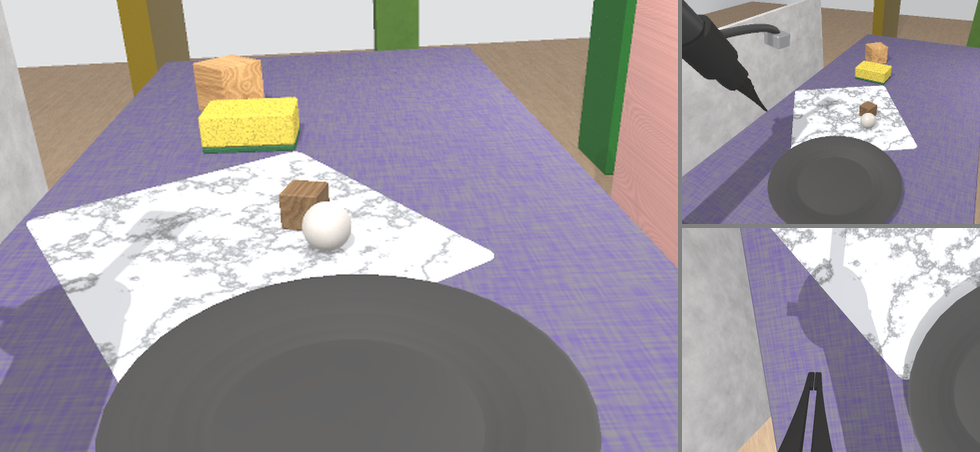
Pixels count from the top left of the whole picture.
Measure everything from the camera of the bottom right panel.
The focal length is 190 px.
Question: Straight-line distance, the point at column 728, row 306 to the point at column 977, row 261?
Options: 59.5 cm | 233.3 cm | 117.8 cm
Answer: 59.5 cm

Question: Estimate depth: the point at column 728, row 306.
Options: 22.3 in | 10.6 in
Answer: 22.3 in

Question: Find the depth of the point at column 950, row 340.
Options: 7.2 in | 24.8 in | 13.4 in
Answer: 7.2 in

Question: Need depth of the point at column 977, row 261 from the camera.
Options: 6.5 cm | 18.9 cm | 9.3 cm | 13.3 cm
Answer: 18.9 cm

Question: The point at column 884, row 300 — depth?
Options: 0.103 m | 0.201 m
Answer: 0.201 m

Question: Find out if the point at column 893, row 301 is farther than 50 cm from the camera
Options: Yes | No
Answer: No

